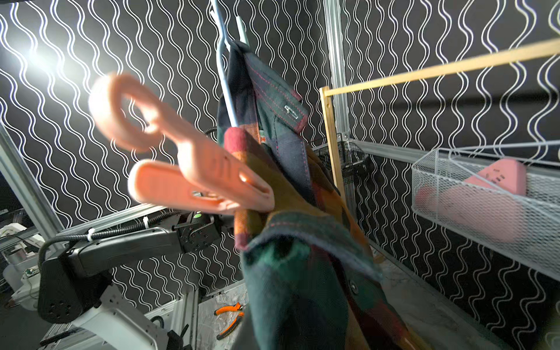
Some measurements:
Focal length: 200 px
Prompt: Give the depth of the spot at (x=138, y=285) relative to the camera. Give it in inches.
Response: It's 28.2 inches away.

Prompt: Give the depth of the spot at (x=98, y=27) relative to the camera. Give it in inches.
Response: It's 20.1 inches away.

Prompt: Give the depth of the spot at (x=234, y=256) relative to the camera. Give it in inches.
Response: It's 31.7 inches away.

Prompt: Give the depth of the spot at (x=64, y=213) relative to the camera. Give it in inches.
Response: It's 23.3 inches away.

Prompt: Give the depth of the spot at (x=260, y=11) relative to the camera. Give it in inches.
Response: It's 24.4 inches away.

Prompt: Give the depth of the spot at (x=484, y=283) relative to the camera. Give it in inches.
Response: It's 19.0 inches away.

